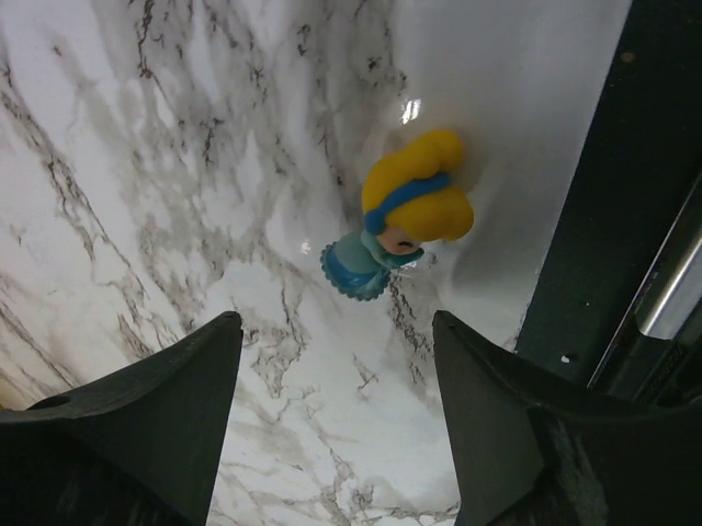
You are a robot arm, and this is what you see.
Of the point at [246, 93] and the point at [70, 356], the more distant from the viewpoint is the point at [70, 356].
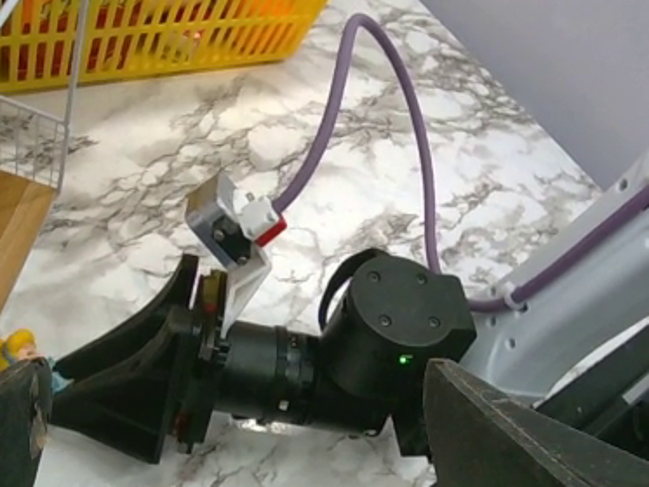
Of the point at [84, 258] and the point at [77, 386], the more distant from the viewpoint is the point at [84, 258].
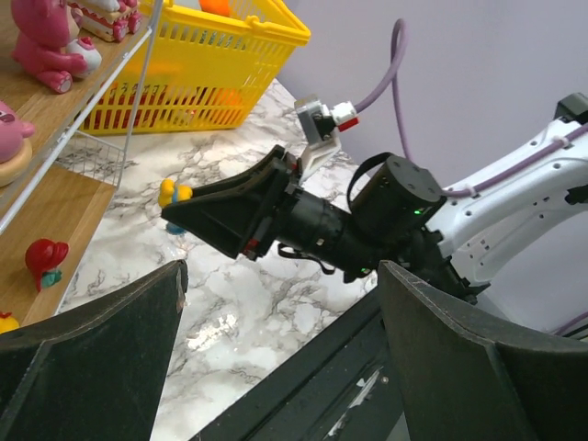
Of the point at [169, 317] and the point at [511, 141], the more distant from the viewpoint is the point at [511, 141].
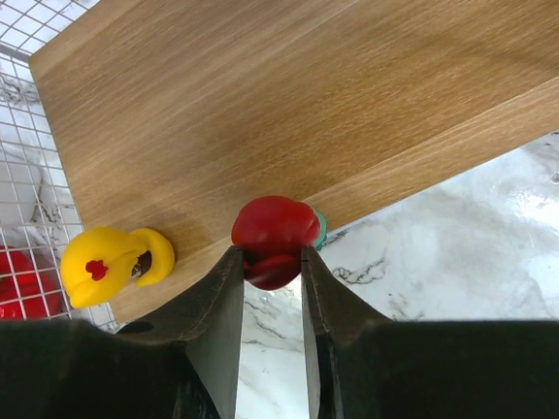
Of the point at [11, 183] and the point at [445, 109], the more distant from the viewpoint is the point at [11, 183].
